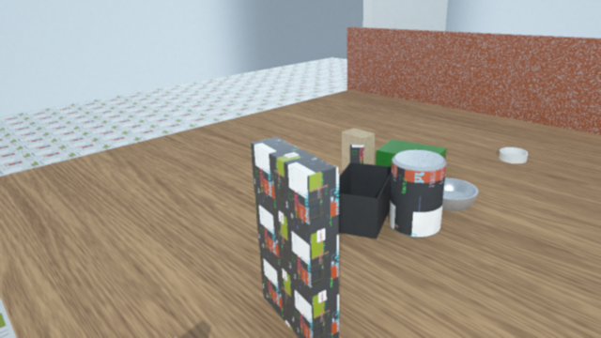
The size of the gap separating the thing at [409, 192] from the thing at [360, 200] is 8 mm.
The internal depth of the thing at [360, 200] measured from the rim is 62 mm.
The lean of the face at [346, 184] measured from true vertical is 0°.
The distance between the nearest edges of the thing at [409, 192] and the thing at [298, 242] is 195 mm.
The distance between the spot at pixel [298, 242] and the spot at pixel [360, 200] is 228 mm.
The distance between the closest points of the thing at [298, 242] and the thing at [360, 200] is 143 mm.
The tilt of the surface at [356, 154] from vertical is 0°.
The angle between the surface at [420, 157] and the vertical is 90°.
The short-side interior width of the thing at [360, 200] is 71 mm.
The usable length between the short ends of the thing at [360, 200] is 119 mm.
